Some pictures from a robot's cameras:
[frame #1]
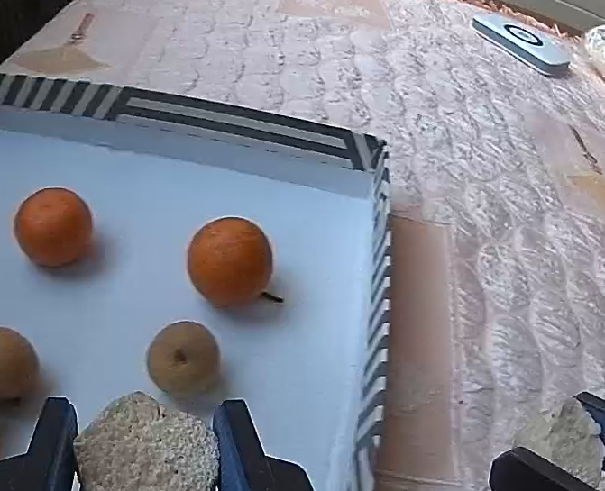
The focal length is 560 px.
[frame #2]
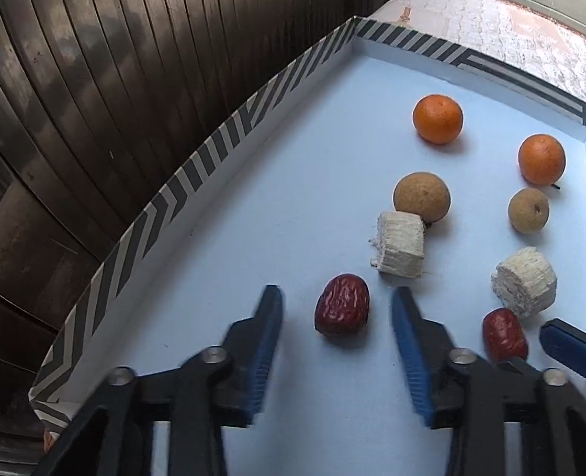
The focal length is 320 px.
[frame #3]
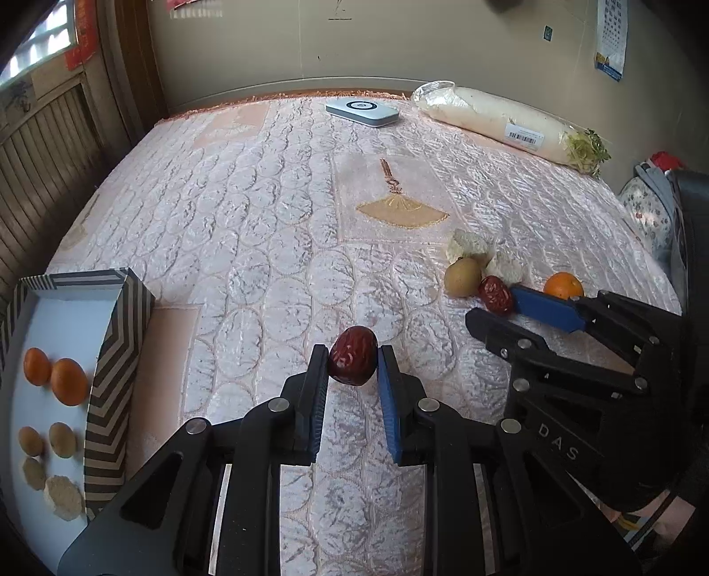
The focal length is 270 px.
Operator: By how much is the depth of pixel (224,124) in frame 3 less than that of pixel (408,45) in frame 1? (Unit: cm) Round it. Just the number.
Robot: 11
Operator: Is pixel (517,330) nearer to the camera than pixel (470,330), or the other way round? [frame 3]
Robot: pixel (517,330)
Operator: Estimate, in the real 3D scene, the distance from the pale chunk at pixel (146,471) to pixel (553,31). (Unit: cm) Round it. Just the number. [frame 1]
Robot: 66
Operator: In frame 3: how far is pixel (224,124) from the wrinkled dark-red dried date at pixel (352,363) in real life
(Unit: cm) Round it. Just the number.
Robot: 40
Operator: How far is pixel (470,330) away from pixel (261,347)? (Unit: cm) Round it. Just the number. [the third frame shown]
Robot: 12
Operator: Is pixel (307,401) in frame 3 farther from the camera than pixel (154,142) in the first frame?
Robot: No
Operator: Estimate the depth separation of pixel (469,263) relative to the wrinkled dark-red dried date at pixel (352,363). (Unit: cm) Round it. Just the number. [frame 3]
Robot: 5
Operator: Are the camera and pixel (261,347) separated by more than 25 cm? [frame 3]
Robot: No
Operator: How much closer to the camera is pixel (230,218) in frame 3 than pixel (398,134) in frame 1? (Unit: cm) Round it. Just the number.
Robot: 13
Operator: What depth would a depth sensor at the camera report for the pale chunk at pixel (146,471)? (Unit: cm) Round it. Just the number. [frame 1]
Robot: 10
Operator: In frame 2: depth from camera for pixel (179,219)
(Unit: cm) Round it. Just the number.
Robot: 15
